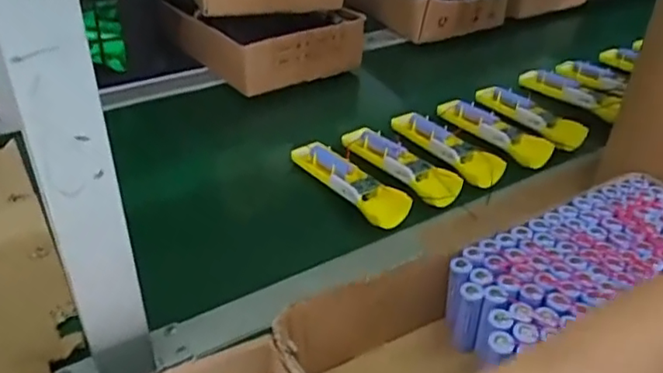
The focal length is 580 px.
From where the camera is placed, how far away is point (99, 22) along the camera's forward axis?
749 millimetres

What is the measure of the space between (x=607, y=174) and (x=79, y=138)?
0.562m

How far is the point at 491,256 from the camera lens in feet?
1.580

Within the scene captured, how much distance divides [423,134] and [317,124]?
227 millimetres

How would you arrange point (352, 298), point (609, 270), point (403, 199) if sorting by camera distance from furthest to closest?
point (403, 199) > point (609, 270) > point (352, 298)

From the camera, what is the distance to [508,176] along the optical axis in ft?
2.201

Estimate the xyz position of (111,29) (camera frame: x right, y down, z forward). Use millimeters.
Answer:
(-288, -206, 764)

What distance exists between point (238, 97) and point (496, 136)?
1.124 feet

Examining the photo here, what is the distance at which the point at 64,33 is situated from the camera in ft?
0.954

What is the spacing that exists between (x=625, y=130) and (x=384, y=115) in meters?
0.513

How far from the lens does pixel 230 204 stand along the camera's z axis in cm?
83.0

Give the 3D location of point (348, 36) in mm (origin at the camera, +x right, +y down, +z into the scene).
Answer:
(25, -210, 819)

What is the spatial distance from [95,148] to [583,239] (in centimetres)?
39.3

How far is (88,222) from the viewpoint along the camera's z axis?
1.149 feet

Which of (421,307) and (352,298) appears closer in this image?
(352,298)

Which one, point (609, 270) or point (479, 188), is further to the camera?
point (479, 188)

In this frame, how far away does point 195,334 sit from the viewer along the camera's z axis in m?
0.482

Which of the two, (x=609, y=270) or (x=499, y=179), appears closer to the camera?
(x=609, y=270)

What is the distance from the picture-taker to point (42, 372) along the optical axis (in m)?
0.444

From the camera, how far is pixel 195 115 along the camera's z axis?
77.8 centimetres

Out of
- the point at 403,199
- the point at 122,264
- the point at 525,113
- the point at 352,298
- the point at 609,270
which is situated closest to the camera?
the point at 122,264

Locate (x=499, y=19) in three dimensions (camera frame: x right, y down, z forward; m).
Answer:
(0.272, -0.270, 0.946)
